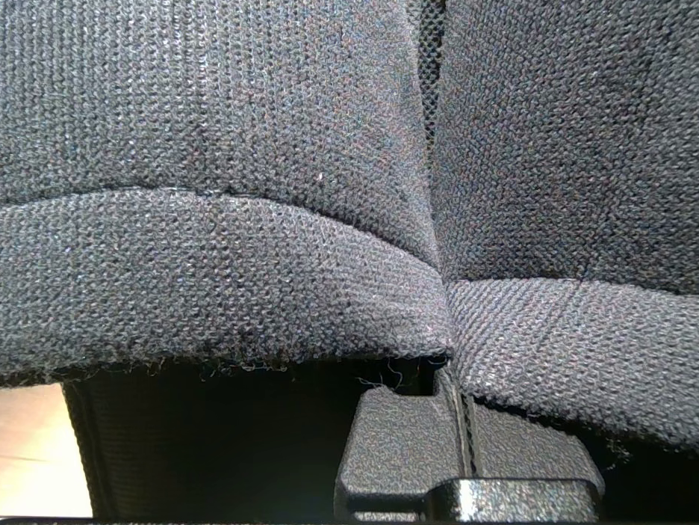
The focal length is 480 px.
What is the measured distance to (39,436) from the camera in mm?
829

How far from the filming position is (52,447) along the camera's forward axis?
81.2 cm

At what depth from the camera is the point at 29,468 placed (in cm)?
78.8

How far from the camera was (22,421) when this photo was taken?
2.786 feet
